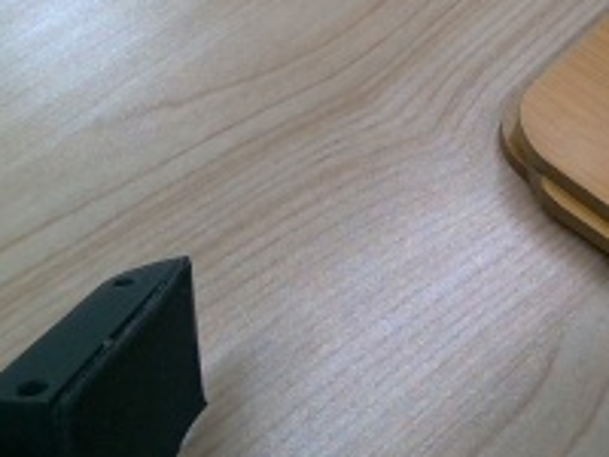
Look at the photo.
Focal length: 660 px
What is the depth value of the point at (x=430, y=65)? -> around 14.3 centimetres
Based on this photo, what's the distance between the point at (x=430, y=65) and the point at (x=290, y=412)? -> around 8.0 centimetres
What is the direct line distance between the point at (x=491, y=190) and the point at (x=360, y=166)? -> around 2.6 centimetres
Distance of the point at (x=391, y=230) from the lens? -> around 12.4 centimetres
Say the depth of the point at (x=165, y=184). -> around 13.4 centimetres
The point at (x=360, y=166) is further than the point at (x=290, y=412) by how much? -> around 2.3 centimetres
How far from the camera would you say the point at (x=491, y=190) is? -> around 12.6 centimetres
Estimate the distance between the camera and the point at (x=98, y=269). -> around 12.6 centimetres
